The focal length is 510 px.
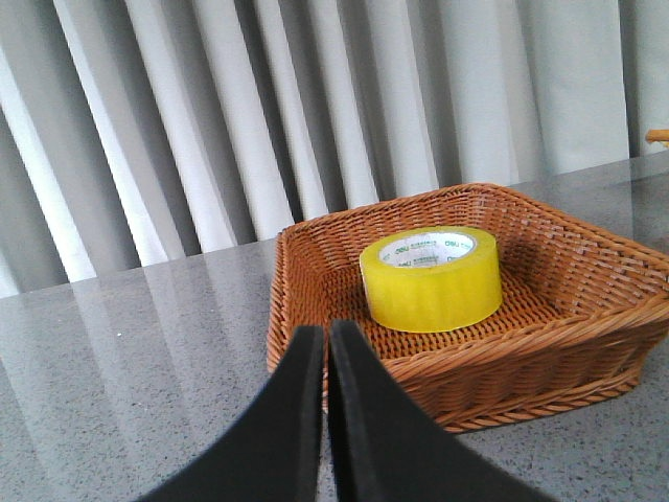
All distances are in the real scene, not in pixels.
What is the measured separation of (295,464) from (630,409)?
0.964 feet

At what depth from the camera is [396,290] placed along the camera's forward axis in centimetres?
39.2

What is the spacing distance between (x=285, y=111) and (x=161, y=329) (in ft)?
1.189

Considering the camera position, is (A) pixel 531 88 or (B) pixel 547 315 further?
(A) pixel 531 88

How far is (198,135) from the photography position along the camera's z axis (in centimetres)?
73.8

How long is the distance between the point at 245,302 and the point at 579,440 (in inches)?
14.20

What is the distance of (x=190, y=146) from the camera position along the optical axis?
738mm

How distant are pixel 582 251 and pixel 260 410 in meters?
0.357

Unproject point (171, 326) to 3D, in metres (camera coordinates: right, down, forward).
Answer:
(-0.170, 0.103, 0.536)

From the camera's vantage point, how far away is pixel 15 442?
39.1cm

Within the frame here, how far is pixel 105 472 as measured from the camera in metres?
0.335

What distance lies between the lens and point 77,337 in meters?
0.567

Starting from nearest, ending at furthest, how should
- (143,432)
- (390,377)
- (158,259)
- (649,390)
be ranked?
(390,377) < (649,390) < (143,432) < (158,259)

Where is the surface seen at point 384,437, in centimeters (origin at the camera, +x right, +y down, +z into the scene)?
(0.7, 2.8, 7.0)

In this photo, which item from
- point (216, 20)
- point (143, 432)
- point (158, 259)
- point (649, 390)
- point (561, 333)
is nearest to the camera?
point (561, 333)

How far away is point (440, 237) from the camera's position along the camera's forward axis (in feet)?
1.505

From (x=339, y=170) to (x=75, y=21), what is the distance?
1.341 ft

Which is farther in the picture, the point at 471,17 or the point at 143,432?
the point at 471,17

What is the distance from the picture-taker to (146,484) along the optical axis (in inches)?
12.41

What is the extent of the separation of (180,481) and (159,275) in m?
0.697

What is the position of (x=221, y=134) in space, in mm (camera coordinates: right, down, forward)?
(-171, -141, 772)

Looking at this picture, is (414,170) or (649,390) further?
(414,170)

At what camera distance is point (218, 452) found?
67 millimetres
